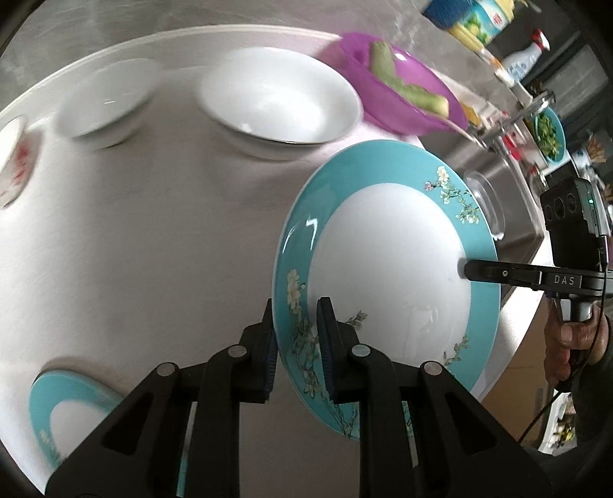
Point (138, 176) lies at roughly 6.2 inches from the camera.
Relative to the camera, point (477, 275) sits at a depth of 5.9 inches.
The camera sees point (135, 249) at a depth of 5.6 inches.
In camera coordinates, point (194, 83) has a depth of 8.2 inches.
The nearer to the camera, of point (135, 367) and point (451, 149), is point (135, 367).
